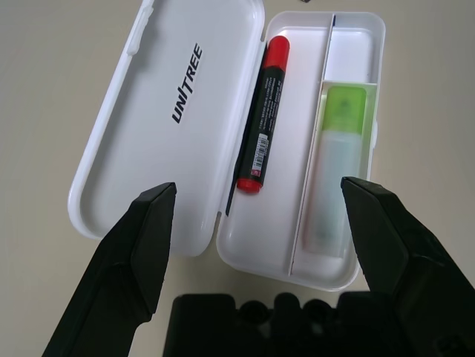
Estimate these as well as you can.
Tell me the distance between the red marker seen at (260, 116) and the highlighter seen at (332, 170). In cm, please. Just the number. 6.1
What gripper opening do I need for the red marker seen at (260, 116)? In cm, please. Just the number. 1.5
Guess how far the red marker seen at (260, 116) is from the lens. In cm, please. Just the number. 20.1
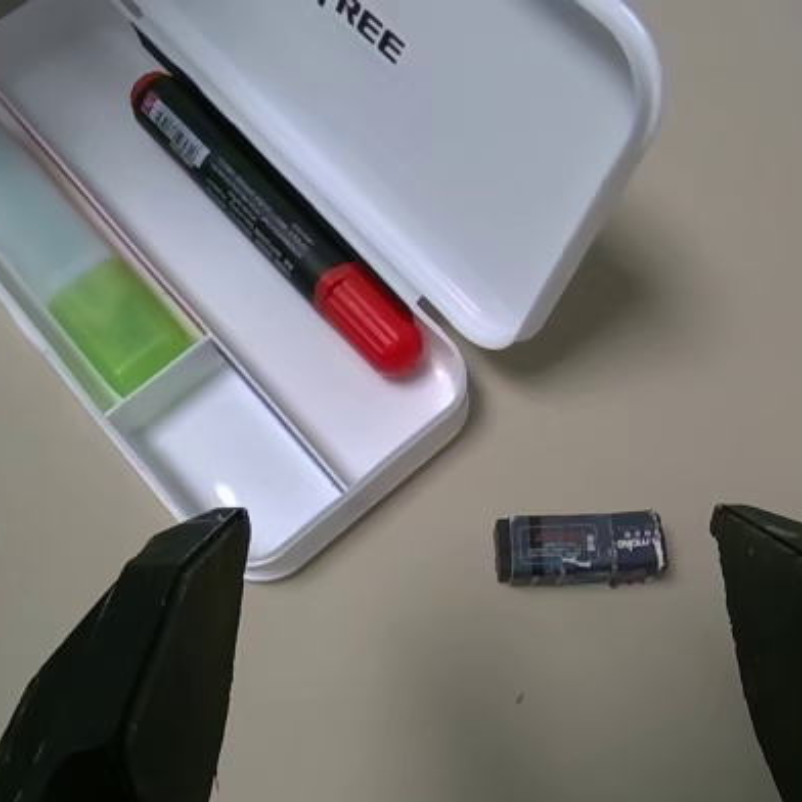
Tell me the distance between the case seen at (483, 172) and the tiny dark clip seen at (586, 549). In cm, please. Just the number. 9.6
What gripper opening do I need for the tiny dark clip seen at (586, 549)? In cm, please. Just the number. 1.8
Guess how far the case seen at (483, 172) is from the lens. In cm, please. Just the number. 19.6
